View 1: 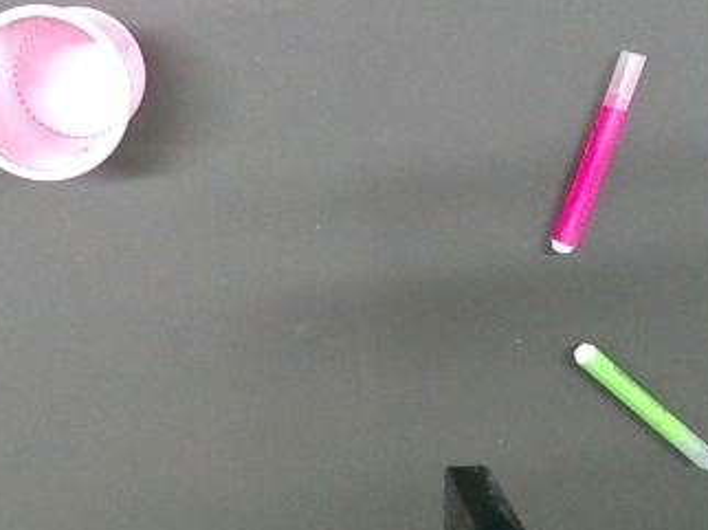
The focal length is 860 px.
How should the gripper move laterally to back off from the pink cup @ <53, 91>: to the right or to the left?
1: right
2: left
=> 1
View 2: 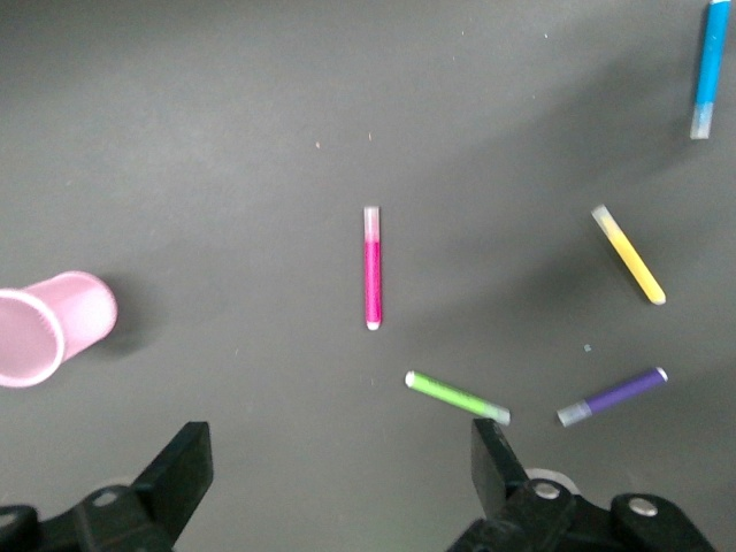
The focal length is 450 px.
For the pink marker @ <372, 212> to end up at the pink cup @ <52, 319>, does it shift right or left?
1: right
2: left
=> 2
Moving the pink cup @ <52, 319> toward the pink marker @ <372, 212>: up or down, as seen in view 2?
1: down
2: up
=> 2
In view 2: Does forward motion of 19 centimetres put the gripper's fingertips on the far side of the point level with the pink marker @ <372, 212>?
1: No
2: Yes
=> 1
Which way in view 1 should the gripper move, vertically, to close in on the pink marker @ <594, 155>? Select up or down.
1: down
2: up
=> 2
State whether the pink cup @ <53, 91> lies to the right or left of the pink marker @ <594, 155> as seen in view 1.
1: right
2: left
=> 2
